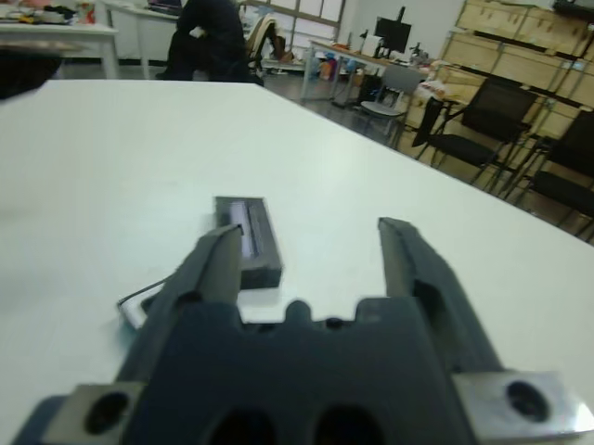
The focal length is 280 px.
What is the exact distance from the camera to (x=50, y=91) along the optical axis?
48.9cm

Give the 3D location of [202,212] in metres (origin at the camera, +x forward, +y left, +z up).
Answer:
(0.304, 0.115, 0.028)

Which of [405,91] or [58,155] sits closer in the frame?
[58,155]

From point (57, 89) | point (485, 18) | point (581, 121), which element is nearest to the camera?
point (57, 89)

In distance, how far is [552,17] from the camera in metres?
1.82

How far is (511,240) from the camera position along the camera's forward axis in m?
0.40

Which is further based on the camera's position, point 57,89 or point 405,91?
point 405,91

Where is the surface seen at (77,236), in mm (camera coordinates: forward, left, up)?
(241, 202, 1)

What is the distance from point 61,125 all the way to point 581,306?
72.5cm

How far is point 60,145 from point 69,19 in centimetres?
99.5

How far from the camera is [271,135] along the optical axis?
53.0cm

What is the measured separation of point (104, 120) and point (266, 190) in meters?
0.30

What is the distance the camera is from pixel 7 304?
0.590ft

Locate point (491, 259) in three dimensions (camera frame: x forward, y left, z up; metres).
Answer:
(0.348, -0.234, -0.027)

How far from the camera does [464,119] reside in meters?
2.14

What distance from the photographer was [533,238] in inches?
16.29

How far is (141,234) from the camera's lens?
259 millimetres

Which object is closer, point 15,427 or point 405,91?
point 15,427

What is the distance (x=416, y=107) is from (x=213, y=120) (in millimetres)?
2360

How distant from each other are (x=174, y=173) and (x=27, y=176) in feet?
0.48

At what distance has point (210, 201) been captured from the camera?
1.063 ft

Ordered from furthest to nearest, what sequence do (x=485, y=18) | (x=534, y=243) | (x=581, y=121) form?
1. (x=485, y=18)
2. (x=581, y=121)
3. (x=534, y=243)

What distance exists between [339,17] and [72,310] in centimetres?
561.5
